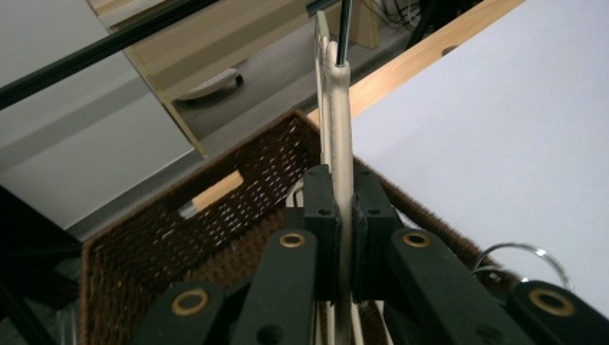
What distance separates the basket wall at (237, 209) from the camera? The depth is 38.0 centimetres.
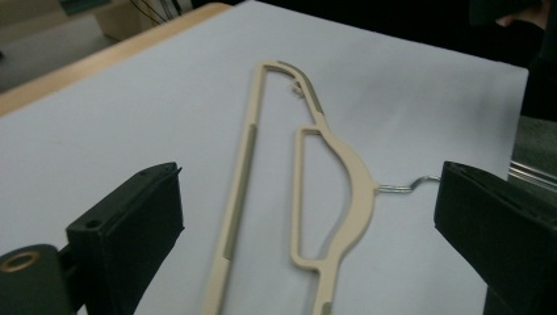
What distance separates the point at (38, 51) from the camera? The depth is 163.6 centimetres.
